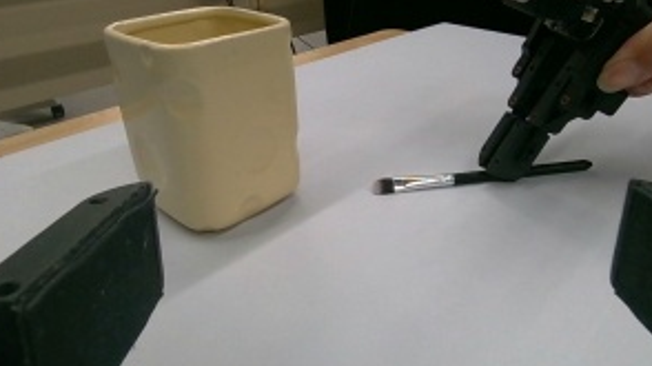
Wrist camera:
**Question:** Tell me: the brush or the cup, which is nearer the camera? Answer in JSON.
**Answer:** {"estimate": "cup"}

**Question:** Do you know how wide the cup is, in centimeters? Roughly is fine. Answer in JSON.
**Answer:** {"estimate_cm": 10}

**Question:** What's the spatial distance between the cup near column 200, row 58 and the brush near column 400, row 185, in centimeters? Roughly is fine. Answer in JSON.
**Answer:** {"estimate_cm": 15}

